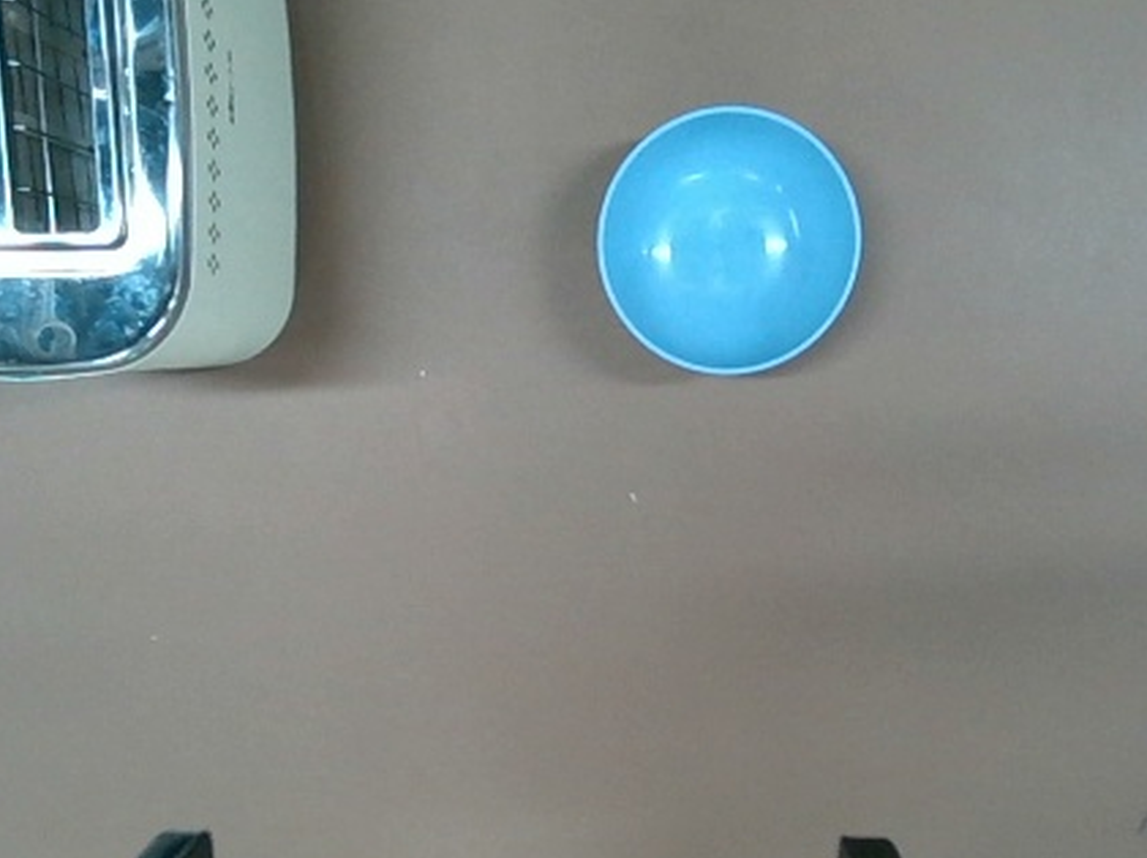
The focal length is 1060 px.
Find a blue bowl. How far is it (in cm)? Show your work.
Position in the image: (731, 219)
Opposite edges: (728, 107), (728, 374)
Apparent span = 374 − 107 = 267 px
Physical span ≈ 13.7 cm
Depth = focal length × physical span ÷ apparent span = 1060 × 13.7 ÷ 267 = 54.4 cm
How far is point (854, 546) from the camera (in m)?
0.614
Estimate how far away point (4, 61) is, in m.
0.421
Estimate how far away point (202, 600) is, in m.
0.623
